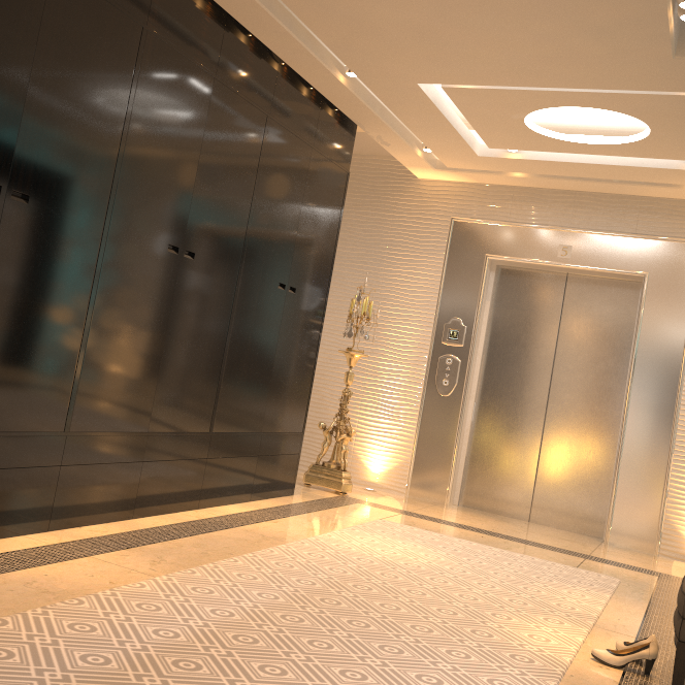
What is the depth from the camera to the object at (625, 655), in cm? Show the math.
Opposite edges: (593, 656), (658, 644)
Real size parallel to the image plane ≈ 25.6 cm
Apparent size = sqrt((658 - 593)^2 + (656 - 644)^2) = 66 px
Focal length ≈ 910 px
Distance = focal length * real size / apparent size = 910 * 25.6 / 66 = 353.0 cm
